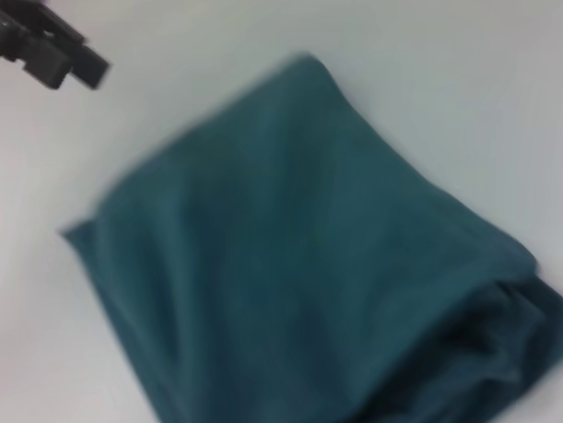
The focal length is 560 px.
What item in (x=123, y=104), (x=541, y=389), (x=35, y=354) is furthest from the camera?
(x=123, y=104)

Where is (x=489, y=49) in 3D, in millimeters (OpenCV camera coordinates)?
(156, -122, 422)

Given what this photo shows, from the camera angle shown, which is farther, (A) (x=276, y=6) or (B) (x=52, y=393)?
(A) (x=276, y=6)

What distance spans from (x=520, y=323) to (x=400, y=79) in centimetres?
21.0

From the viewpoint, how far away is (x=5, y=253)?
0.446 meters

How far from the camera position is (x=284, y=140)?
41.1 cm

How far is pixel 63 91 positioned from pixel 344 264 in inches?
13.52

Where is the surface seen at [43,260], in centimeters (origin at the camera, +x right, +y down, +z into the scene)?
(-18.2, 3.7, 43.2)

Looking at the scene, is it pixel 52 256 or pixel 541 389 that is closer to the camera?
pixel 541 389

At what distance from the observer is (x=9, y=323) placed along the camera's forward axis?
0.407 meters

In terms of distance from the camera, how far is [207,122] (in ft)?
1.466

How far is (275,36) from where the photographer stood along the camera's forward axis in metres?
0.493

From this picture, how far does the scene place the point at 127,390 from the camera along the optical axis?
35.3 cm

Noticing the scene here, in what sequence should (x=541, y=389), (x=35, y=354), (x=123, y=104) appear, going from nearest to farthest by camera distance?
(x=541, y=389)
(x=35, y=354)
(x=123, y=104)

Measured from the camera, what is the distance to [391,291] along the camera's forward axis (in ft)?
1.071

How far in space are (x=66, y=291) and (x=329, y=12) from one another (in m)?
0.315

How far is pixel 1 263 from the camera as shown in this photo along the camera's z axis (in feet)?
1.450

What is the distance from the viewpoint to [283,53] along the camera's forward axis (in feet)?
1.568

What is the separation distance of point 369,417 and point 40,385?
0.221 metres

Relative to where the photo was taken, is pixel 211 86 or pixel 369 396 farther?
pixel 211 86

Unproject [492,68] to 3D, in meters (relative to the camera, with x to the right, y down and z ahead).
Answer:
(0.155, -0.105, 0.412)

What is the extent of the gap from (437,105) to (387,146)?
51 mm

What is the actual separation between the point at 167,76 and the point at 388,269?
0.934 ft
